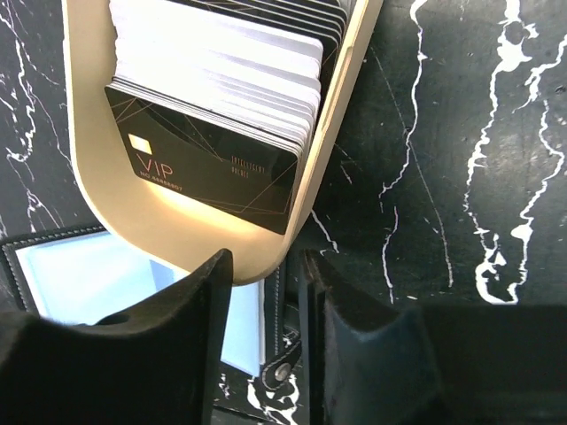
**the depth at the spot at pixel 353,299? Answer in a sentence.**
From the viewpoint of this photo, the spot at pixel 353,299 is 0.089 m away.

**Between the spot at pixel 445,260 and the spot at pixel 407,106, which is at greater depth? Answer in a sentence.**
Ranking the spot at pixel 445,260 and the spot at pixel 407,106 by depth, the farther comes out as the spot at pixel 445,260.

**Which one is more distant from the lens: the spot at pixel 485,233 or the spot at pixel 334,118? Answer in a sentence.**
Checking the spot at pixel 485,233 against the spot at pixel 334,118, the farther from the camera turns out to be the spot at pixel 485,233.

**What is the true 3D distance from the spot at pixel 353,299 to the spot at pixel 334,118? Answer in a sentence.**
Measured point to point, the spot at pixel 353,299 and the spot at pixel 334,118 are 0.060 m apart.

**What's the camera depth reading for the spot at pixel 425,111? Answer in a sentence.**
From where the picture was taken, the spot at pixel 425,111 is about 0.135 m away.

